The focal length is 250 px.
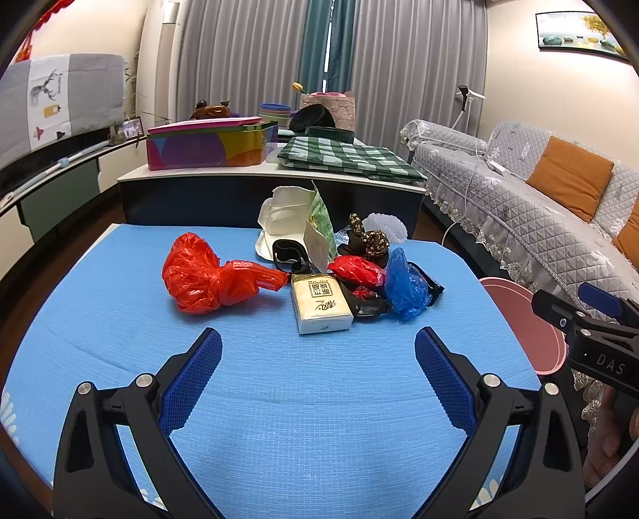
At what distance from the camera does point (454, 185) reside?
104.7 cm

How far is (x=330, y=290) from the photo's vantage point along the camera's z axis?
260 millimetres

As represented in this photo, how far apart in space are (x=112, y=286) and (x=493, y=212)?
1.110 meters

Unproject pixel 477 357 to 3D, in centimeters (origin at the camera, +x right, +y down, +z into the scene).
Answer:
(18.1, 11.1, 22.4)

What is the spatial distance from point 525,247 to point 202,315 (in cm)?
87.8

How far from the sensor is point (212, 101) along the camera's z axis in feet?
5.558

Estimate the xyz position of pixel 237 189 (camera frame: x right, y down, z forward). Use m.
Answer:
(-0.133, -0.116, 0.372)

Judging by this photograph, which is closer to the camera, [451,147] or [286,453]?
[286,453]

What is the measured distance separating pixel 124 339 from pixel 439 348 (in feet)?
0.936

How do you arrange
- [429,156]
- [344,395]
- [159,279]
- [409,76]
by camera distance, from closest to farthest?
[344,395], [159,279], [429,156], [409,76]

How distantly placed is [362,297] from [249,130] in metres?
0.319

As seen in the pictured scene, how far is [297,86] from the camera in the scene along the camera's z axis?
0.745 meters

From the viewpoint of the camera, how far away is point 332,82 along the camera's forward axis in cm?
168.7

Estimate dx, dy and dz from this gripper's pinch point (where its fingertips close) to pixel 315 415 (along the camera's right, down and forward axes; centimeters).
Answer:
(-0.3, 9.2, 4.1)

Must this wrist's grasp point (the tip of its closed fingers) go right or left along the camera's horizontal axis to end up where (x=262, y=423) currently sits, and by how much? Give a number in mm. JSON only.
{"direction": "left", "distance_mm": 45}

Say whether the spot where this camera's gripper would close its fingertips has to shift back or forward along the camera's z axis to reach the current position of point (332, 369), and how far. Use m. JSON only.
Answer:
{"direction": "forward", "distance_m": 0.081}

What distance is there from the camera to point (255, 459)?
5.26 inches

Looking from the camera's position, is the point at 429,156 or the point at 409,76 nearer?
the point at 429,156

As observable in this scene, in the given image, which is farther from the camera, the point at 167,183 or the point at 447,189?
the point at 447,189

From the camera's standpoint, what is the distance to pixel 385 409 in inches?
7.05

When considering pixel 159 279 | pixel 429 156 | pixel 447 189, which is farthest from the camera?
pixel 429 156

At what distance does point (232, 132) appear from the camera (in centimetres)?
35.1

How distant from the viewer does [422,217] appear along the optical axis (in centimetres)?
135.8

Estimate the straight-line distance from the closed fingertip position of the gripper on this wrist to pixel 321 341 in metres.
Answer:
0.116

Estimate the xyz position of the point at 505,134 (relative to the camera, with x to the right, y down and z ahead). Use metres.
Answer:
(1.405, -0.957, 1.281)

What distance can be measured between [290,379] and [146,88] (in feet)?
7.029

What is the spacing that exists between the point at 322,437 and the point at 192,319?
0.582 ft
